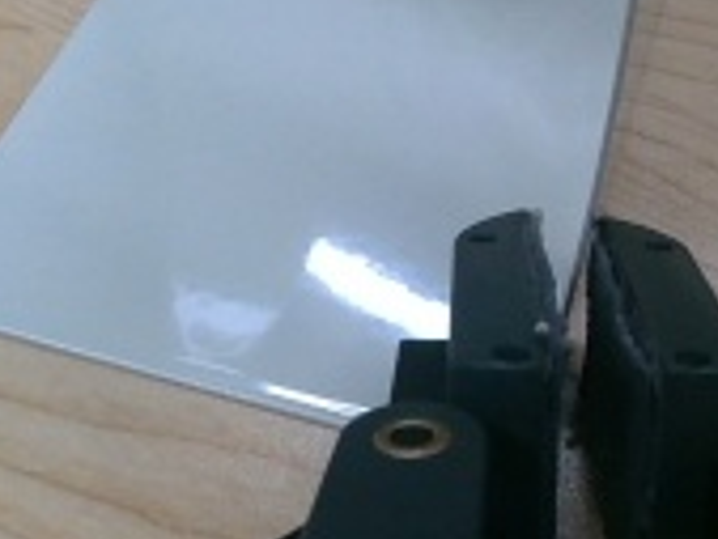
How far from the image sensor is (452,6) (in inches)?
5.69

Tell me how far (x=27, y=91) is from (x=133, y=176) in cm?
2.5

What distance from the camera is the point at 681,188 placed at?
122 mm

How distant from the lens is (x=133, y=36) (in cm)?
15.0

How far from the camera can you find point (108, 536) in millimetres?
109

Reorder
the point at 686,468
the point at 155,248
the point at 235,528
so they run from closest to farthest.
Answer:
the point at 686,468
the point at 235,528
the point at 155,248

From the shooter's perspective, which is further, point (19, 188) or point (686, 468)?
point (19, 188)

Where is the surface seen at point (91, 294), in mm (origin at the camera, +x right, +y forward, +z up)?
(-34, 126, -3)

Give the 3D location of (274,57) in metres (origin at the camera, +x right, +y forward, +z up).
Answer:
(-0.012, 0.144, 0.032)

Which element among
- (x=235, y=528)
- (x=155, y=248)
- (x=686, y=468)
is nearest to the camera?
(x=686, y=468)

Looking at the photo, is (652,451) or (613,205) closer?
(652,451)

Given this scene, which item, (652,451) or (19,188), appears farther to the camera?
(19,188)

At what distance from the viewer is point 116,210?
133mm

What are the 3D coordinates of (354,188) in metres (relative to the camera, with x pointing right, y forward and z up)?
(0.000, 0.129, 0.011)

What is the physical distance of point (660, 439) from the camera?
7.0 cm

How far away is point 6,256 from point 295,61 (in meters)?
0.05

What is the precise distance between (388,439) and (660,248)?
0.119ft

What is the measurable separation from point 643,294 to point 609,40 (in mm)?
68

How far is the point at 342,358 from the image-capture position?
0.381 feet

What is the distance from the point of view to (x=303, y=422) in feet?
0.37

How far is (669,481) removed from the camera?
2.78 inches
